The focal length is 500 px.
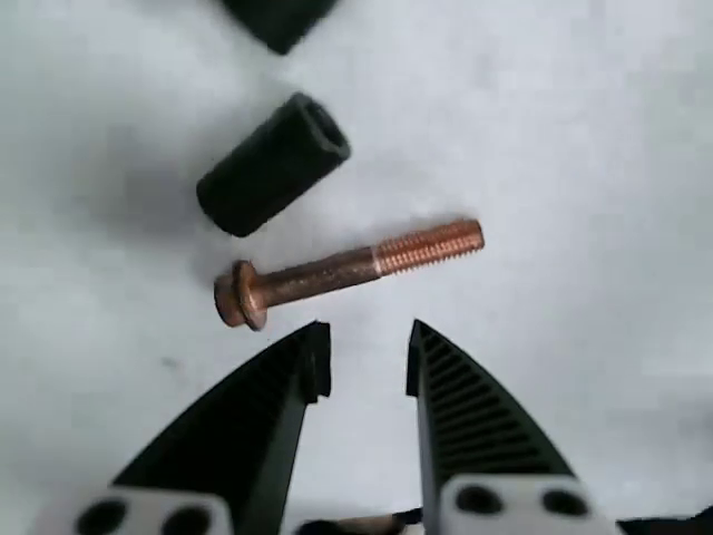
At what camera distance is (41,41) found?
11.1cm

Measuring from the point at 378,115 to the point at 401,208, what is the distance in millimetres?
28

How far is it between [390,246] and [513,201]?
0.04 metres

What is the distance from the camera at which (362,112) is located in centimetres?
12.5

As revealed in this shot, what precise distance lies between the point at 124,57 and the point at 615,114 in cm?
12.0

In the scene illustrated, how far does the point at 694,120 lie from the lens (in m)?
0.13

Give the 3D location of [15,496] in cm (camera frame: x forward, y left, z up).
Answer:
(23.0, 15.7, -10.6)

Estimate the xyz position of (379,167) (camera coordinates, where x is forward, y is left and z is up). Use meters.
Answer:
(0.134, -0.006, 0.026)

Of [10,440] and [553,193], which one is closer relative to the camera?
[553,193]

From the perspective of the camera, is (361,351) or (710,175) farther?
(361,351)

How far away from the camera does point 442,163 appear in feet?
0.44

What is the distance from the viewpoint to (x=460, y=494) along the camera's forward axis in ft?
0.25

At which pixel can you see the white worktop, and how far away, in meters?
[579,135], 0.132 meters

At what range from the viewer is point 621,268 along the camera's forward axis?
6.30 inches

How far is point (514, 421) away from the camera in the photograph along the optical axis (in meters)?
0.10

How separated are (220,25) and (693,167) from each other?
129mm

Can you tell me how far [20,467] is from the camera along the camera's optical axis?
0.21m

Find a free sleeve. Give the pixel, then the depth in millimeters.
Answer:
[274, 164], 118 millimeters

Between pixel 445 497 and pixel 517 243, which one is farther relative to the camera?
pixel 517 243
